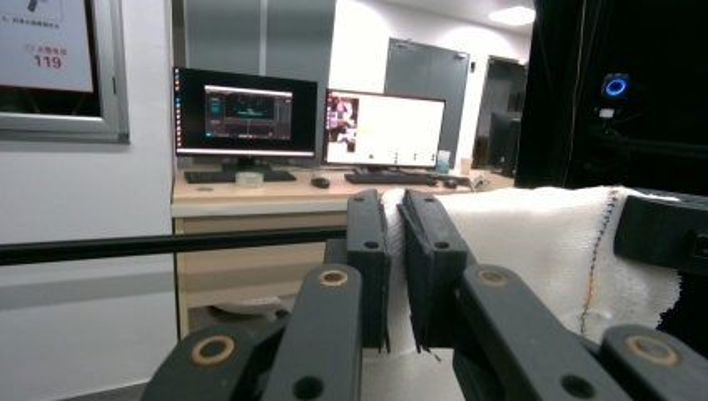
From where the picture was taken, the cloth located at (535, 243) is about 13.2 cm away.
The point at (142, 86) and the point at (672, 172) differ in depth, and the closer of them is the point at (142, 86).
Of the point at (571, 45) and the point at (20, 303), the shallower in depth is the point at (20, 303).
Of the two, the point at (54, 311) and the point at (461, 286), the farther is the point at (54, 311).
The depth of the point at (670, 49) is 118.6 cm.
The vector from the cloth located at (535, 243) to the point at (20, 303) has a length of 142.2 cm.
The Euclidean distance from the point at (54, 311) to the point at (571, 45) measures 191.3 cm.
